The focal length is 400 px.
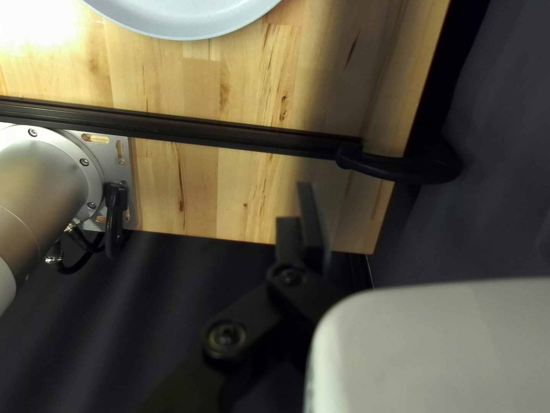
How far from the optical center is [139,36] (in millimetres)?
363

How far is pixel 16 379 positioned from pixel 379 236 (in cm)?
49.4

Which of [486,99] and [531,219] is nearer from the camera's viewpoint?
[531,219]

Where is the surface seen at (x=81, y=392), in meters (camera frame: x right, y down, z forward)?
(-0.243, 0.235, 0.506)

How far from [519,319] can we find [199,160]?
15.21 inches

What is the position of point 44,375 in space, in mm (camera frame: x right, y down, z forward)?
(-299, 219, 519)

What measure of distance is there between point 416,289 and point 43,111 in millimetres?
425

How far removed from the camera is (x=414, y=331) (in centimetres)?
7.0

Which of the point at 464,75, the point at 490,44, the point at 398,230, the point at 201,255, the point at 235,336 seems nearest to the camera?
the point at 235,336

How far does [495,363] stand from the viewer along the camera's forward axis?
0.212 ft

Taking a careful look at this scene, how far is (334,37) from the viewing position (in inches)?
14.08

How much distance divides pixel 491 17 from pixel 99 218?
19.18 inches

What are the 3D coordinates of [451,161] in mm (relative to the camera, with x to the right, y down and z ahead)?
(172, -43, 399)

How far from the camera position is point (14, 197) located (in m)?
0.339

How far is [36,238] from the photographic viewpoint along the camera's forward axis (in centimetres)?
34.5

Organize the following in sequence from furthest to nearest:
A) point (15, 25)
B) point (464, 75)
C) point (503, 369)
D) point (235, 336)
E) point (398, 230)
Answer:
point (398, 230)
point (464, 75)
point (15, 25)
point (235, 336)
point (503, 369)

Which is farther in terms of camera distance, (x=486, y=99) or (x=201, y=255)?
(x=201, y=255)

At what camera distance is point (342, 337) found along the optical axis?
7.1 cm

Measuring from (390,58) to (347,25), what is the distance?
0.163 ft

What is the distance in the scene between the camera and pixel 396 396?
0.204 ft

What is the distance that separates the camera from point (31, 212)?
344 millimetres

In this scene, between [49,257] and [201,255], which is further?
[201,255]

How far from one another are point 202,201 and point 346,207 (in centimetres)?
16.5
